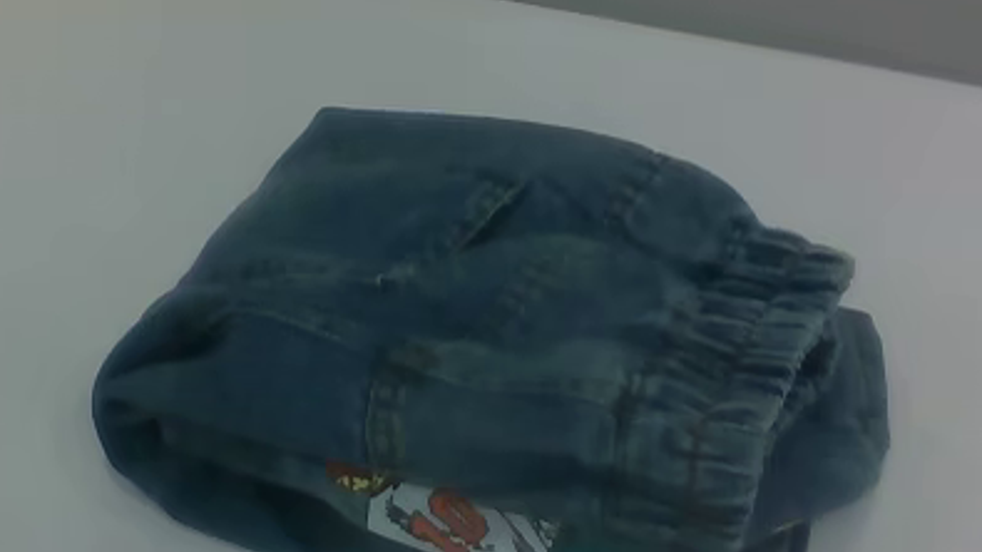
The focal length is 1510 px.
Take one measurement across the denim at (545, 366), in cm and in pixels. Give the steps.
Real size ≈ 26.8 cm
Edges: (145, 315), (887, 410)
Size in the image = √((887 − 145)² + (410 − 315)²) = 748 px
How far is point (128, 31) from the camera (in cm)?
76.4
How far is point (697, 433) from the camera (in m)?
0.449
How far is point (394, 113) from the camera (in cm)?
65.4
